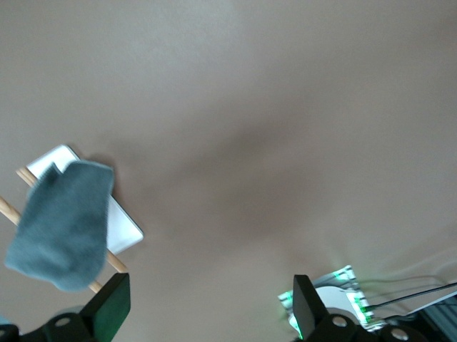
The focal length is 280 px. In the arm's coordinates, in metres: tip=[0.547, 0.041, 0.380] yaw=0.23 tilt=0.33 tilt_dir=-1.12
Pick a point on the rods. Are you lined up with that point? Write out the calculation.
Rods: pixel (9, 208)
Spot straight below the gripper: (209, 125)
Error right in the image ≈ -0.301 m
Error up in the image ≈ -0.079 m
Image right, in the arm's axes = (cos(yaw), sin(yaw)) = (cos(0.23), sin(0.23)) = (0.974, 0.228)
Image up, in the arm's axes = (-sin(yaw), cos(yaw)) = (-0.228, 0.974)
Move = error right · image right + error up · image up = -0.301 · (0.974, 0.228) + (-0.079) · (-0.228, 0.974) = (-0.275, -0.146) m
New position = tip + move = (0.547, 0.041) + (-0.275, -0.146) = (0.272, -0.105) m
Length of the move = √((-0.275)² + (-0.146)²) = 0.311 m
Lined up (within 0.02 m)? 0.311 ≥ 0.02, so no
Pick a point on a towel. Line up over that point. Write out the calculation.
Towel: pixel (65, 224)
Spot straight below the gripper: (209, 125)
Error right in the image ≈ -0.237 m
Error up in the image ≈ -0.120 m
Image right, in the arm's axes = (cos(yaw), sin(yaw)) = (cos(0.23), sin(0.23)) = (0.974, 0.228)
Image up, in the arm's axes = (-sin(yaw), cos(yaw)) = (-0.228, 0.974)
Move = error right · image right + error up · image up = -0.237 · (0.974, 0.228) + (-0.120) · (-0.228, 0.974) = (-0.203, -0.171) m
New position = tip + move = (0.547, 0.041) + (-0.203, -0.171) = (0.344, -0.130) m
Length of the move = √((-0.203)² + (-0.171)²) = 0.265 m
Lined up already (within 0.02 m)? 0.265 ≥ 0.02, so no
